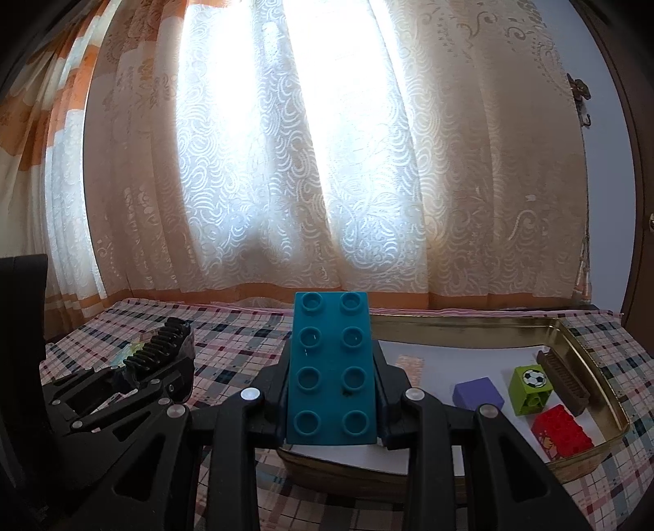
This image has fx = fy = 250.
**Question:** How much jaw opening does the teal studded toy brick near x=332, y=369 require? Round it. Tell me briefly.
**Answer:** 3 centimetres

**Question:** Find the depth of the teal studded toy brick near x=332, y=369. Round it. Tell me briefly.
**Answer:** Roughly 9 centimetres from the viewpoint.

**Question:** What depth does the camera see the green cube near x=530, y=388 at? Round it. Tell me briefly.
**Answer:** 15 centimetres, roughly.

